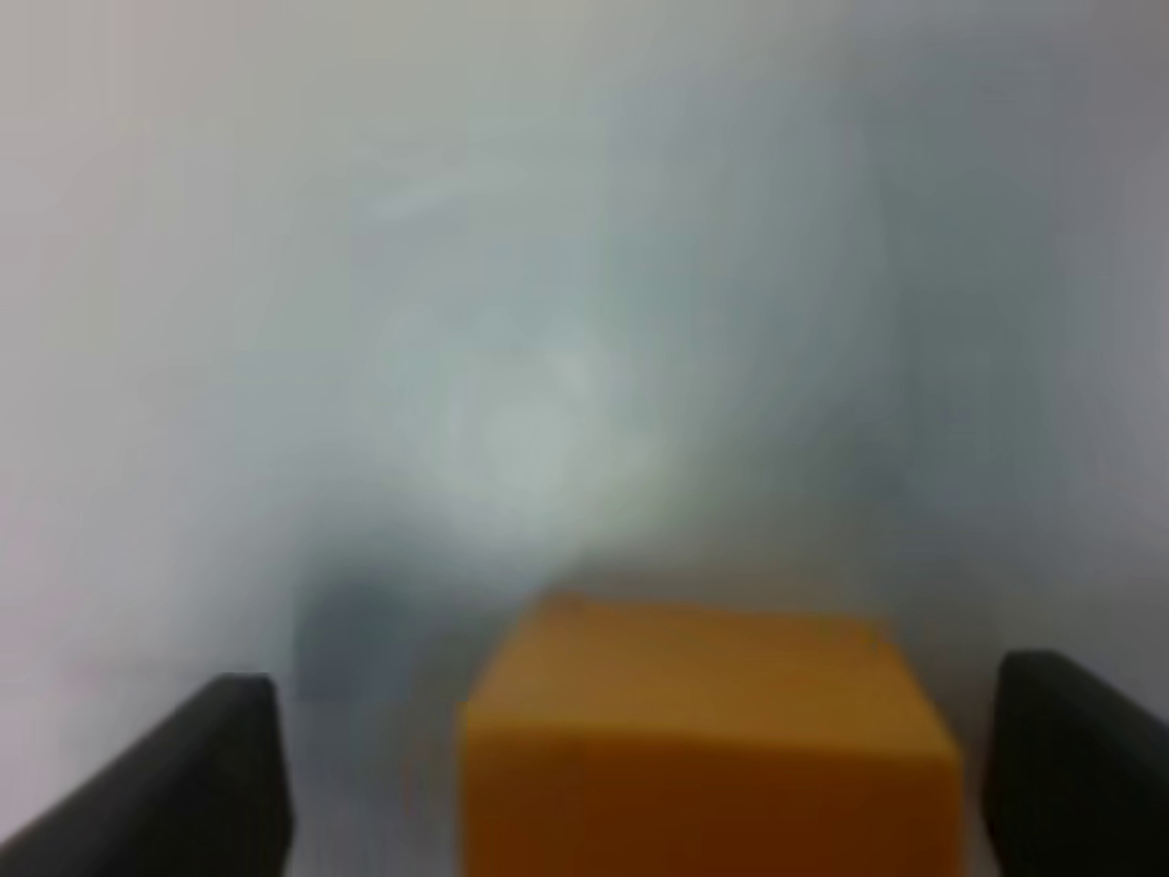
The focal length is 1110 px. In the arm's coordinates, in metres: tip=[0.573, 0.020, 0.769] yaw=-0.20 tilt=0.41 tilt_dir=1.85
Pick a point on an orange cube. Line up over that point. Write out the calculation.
Orange cube: pixel (711, 750)
Spot straight below the gripper: (611, 717)
Gap right in the picture ~ 0.012 m
Gap up in the picture ~ 0.006 m (measured in the arm's xy plane; from this camera angle, the point appears below the landing spot)
Picture right, in the arm's axes = (cos(yaw), sin(yaw)) = (cos(-0.20), sin(-0.20)) = (0.980, -0.199)
Picture up, in the arm's axes = (-sin(yaw), cos(yaw)) = (0.199, 0.980)
Move = gap right * picture right + gap up * picture up = 0.012 * (0.980, -0.199) + 0.006 * (0.199, 0.980) = (0.013, 0.003) m
New position = tip + move = (0.573, 0.020) + (0.013, 0.003) = (0.586, 0.023) m
Distance to move = sqrt(0.013**2 + 0.003**2) = 0.013 m
Lined up before moving (within 0.02 m)? 0.013 < 0.02, so yes
